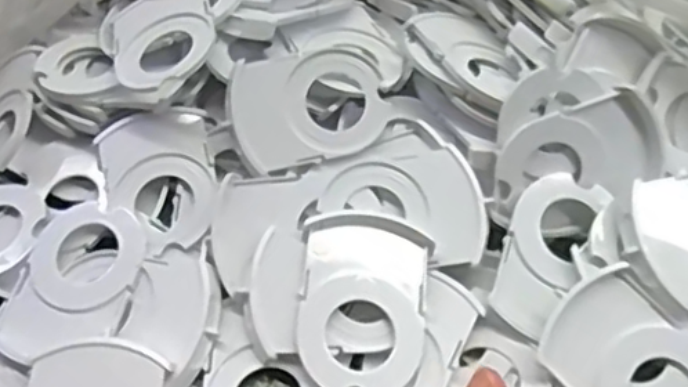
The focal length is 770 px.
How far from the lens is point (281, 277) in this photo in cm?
34.6

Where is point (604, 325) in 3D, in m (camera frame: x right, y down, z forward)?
(0.109, 0.054, 0.338)

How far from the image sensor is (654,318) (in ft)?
1.120

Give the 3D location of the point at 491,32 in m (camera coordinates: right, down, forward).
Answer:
(0.078, -0.087, 0.410)

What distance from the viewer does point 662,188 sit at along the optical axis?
34.8cm

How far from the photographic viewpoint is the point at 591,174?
1.230 ft

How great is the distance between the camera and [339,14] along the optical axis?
0.409 m

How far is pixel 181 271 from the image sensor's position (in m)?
0.360

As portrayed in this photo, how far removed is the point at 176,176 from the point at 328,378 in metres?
0.128

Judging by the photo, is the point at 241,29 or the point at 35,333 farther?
the point at 241,29

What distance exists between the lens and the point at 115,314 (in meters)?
0.348

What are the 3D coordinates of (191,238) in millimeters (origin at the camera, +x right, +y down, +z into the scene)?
(-73, 20, 369)

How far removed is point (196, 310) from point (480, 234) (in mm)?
133

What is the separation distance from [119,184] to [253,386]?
119 millimetres

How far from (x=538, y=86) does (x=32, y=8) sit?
10.87 inches

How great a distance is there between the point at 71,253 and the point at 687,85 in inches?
12.17

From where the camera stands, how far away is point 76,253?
1.205ft

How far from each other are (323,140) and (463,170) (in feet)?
0.226

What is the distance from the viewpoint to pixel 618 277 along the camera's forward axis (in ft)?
1.130
